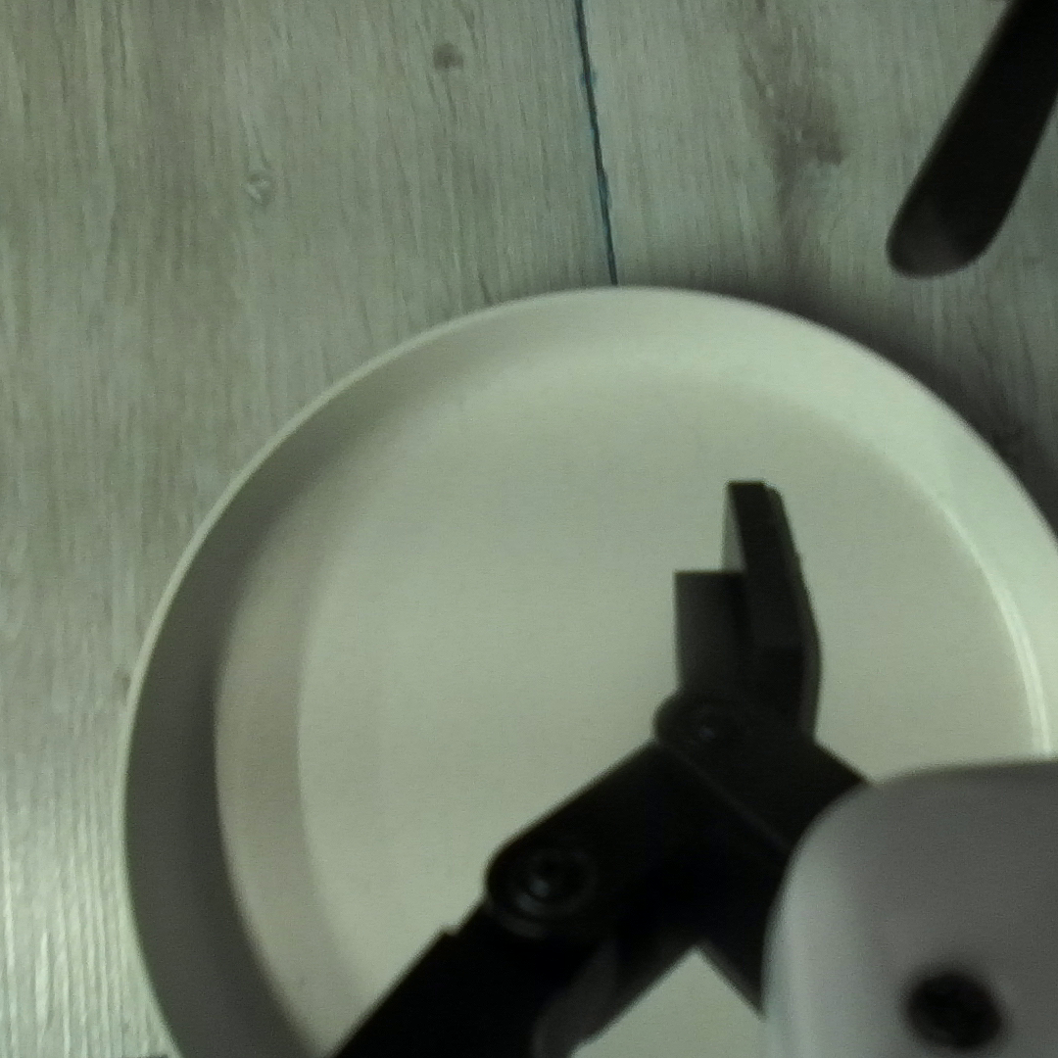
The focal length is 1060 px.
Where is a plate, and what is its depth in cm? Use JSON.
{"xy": [406, 659], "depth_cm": 28.3}
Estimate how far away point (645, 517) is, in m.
0.29
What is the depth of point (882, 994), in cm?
7.0
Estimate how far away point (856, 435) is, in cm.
29.3
